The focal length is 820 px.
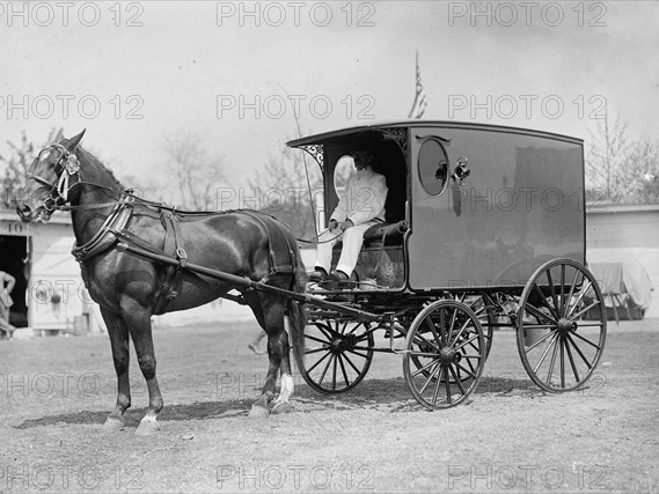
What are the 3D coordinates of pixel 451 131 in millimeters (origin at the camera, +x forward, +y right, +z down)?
(8359, 1240, -1180)

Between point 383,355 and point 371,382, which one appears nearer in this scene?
point 371,382

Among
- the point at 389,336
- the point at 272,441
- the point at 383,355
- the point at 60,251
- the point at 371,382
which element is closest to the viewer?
the point at 272,441

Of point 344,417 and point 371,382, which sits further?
point 371,382

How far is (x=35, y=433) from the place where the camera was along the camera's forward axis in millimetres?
7248

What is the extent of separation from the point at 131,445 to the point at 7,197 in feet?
84.4

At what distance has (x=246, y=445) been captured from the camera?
664 cm

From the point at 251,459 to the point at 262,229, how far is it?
271cm

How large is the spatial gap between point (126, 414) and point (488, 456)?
3764 millimetres

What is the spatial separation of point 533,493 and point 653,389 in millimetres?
4751

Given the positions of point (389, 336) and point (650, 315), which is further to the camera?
point (650, 315)

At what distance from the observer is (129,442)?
6821mm

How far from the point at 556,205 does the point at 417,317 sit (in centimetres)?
260

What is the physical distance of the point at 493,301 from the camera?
9061mm

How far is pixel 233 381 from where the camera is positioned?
11009mm

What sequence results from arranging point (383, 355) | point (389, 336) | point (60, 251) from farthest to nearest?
point (60, 251) → point (383, 355) → point (389, 336)

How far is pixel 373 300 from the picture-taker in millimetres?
8726

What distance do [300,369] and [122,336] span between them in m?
2.03

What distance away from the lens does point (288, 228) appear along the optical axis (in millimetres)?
8610

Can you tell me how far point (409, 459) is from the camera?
19.7ft

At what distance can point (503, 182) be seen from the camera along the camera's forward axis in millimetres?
8881

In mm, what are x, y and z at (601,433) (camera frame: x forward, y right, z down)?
(6940, 2304, 1578)

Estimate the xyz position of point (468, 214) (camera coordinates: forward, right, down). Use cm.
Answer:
(852, 144, -34)
